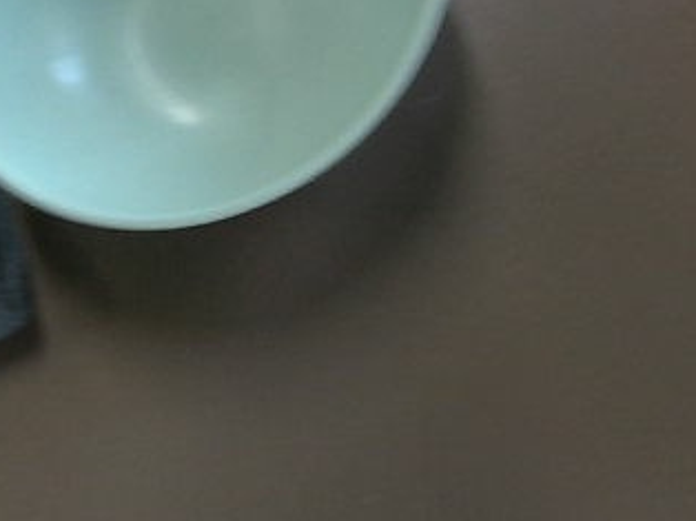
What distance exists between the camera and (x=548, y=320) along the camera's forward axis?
0.272 metres

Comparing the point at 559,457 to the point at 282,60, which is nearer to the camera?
the point at 559,457

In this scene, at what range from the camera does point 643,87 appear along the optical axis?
0.273 m

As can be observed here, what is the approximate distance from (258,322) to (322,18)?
0.089 meters

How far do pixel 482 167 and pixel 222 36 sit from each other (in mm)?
87

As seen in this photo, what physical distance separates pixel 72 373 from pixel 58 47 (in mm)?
95

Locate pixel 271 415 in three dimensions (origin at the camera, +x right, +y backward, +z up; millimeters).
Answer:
(-21, -282, -42)

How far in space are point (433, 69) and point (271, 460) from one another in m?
0.117

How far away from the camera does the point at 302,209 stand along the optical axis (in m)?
0.285

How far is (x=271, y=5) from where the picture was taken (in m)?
0.298

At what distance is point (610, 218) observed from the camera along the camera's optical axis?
0.889 feet

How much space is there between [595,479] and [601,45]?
11.4cm

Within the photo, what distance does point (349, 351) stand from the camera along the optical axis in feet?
0.918

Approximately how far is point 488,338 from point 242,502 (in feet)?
0.263

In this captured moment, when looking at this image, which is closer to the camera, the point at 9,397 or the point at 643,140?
the point at 643,140

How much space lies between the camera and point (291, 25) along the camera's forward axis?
0.295m

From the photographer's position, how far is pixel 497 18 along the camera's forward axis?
0.928ft

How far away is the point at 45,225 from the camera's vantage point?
29.5cm

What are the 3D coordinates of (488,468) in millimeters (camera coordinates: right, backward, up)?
(36, -272, -54)

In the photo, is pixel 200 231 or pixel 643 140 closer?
pixel 643 140

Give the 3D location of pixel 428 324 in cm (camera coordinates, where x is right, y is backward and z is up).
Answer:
(2.1, -27.5, -1.7)
